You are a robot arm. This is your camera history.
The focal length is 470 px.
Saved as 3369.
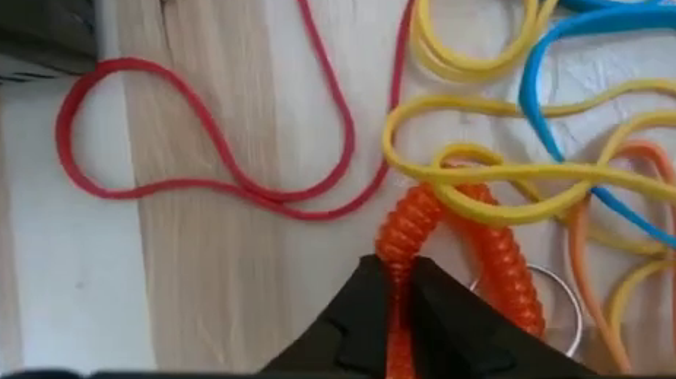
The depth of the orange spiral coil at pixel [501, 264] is 95 mm.
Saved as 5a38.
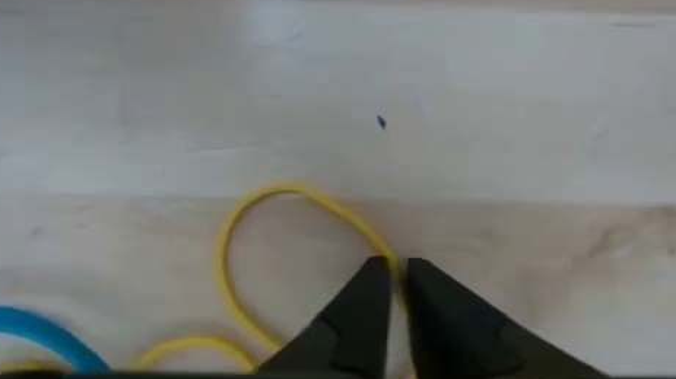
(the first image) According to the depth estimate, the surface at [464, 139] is 99 mm from the camera.
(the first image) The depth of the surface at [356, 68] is 101 mm.
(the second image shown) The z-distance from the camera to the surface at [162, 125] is 102 mm.
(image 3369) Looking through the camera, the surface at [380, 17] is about 101 mm away.
